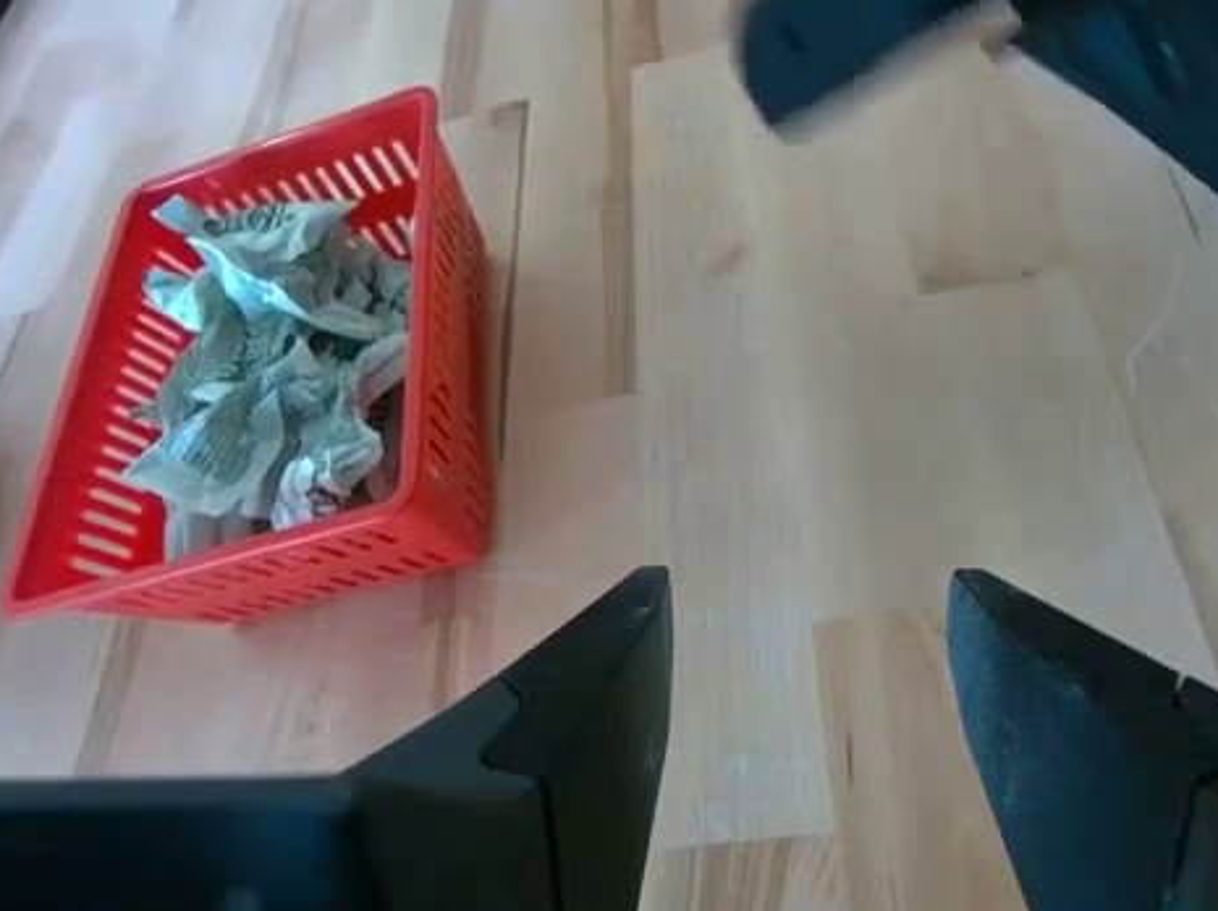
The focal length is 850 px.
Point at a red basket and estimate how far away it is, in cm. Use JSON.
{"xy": [365, 540], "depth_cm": 20.2}
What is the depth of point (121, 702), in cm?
25.0
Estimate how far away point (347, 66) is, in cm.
38.6
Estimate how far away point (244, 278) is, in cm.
23.5
